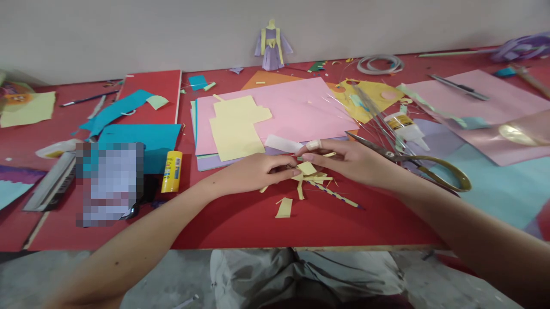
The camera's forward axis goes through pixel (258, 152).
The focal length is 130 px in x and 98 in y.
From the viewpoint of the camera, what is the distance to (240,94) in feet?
1.080

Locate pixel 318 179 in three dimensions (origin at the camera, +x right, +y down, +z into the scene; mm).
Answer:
(97, 57, 218)

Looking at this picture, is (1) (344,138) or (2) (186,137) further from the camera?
(2) (186,137)

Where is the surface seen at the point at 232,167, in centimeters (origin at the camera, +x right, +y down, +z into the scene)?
(-3.4, 2.5, 17.9)

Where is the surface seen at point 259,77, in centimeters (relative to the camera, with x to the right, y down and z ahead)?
(0.3, -26.6, 35.8)

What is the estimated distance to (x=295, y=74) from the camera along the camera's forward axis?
35.7 centimetres

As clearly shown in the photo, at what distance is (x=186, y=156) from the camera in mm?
275

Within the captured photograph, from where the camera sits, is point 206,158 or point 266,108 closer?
point 206,158

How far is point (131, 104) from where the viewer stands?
12.81 inches

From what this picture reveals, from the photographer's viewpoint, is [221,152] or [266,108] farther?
[266,108]

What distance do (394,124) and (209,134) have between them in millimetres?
365

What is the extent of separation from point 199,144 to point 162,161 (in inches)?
3.26

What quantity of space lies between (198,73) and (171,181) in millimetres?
408

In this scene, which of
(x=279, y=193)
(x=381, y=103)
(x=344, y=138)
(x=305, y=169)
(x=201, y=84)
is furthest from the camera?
(x=201, y=84)

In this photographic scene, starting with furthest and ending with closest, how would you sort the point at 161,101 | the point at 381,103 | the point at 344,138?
1. the point at 161,101
2. the point at 381,103
3. the point at 344,138

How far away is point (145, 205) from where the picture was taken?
224 mm

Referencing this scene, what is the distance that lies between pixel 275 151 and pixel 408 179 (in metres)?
0.177

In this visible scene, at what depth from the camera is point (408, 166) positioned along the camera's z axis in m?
0.231

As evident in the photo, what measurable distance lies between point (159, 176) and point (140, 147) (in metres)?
0.079

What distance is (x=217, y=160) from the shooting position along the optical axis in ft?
0.847

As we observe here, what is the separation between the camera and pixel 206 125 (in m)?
0.299

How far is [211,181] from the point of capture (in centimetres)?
17.2

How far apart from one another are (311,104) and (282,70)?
0.177 metres
